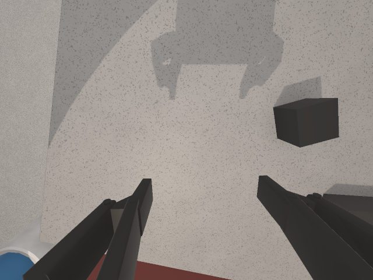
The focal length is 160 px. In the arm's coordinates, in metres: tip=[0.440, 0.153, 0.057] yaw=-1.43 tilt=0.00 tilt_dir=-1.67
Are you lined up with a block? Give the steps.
Block: at (307, 120)
Going straight down, the gripper lands at: (193, 143)
Error right in the image ≈ 0.146 m
Error up in the image ≈ 0.041 m
Image right, in the arm's axes = (cos(yaw), sin(yaw)) = (cos(-1.43), sin(-1.43)) = (0.140, -0.990)
Image up, in the arm's axes = (-sin(yaw), cos(yaw)) = (0.990, 0.140)
Move = error right × image right + error up × image up = 0.146 × (0.140, -0.990) + 0.041 × (0.990, 0.140) = (0.061, -0.139) m
New position = tip + move = (0.440, 0.153) + (0.061, -0.139) = (0.501, 0.014) m
Distance to move = √(0.061² + (-0.139)²) = 0.152 m
Lined up (within 0.02 m)? 0.152 ≥ 0.02, so no
